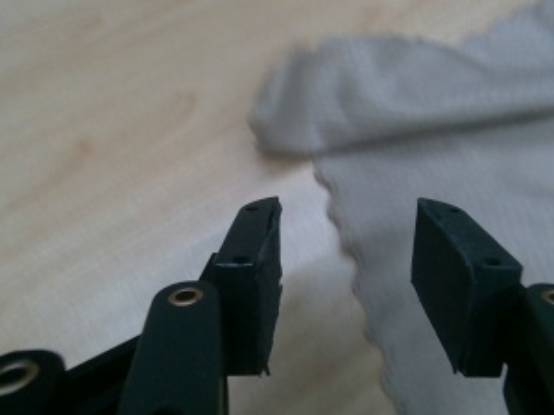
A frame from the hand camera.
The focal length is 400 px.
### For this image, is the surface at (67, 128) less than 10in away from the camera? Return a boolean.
True

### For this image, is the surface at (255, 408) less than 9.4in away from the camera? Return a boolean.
True

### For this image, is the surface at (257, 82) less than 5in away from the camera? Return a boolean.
False

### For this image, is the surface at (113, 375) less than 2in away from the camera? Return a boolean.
False

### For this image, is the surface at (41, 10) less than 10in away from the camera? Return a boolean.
True

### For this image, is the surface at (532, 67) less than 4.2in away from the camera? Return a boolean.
False

